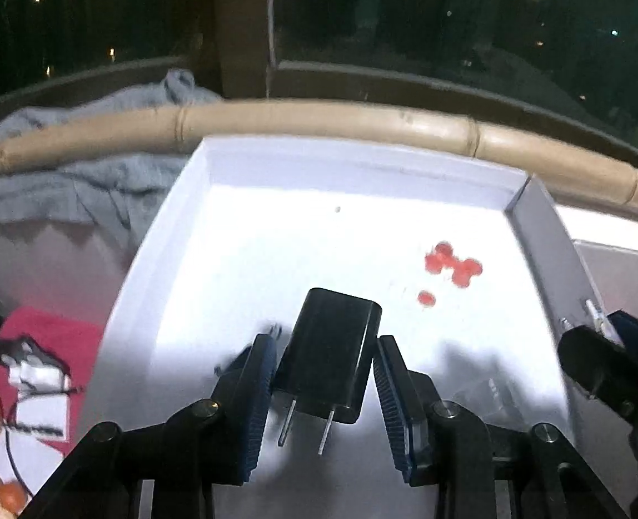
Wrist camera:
<question>I want the one farther from the camera, the spot at (101, 150) or the spot at (192, 407).</question>
<answer>The spot at (101, 150) is further.</answer>
<question>Which is nearer in depth, the spot at (369, 359) or the spot at (488, 282)?</question>
<answer>Should be the spot at (369, 359).</answer>
<question>Identify whichever of the spot at (444, 352) and the spot at (552, 215) lies farther from the camera.</question>
<answer>I'd go with the spot at (552, 215).</answer>
<question>Between the spot at (369, 359) and the spot at (552, 215), how far is it? No need to be exact.</question>
<answer>Straight line: 19 cm.</answer>
<question>how far away is the spot at (475, 274) from the camera in this shot
No need to be exact.</question>
<answer>Around 21 cm.</answer>
<question>Checking: how far is the spot at (488, 282) from the spot at (101, 150)? No need to be exact.</question>
<answer>The distance is about 31 cm.</answer>
